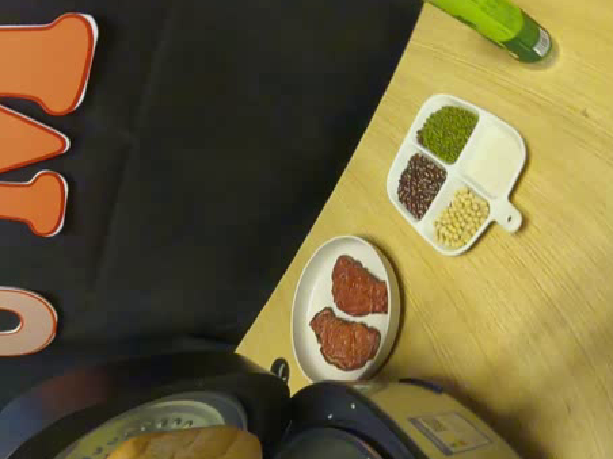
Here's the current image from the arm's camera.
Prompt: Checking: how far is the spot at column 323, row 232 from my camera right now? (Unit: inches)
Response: 26.9 in.

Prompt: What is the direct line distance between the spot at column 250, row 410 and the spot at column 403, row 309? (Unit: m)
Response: Straight line: 0.271 m.

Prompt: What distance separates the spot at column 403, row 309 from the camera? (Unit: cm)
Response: Depth: 49.8 cm.

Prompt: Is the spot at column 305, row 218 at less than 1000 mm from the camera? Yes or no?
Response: Yes.

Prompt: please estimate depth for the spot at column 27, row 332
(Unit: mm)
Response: Looks like 662 mm.

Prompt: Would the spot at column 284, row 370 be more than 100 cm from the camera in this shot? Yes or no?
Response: No.

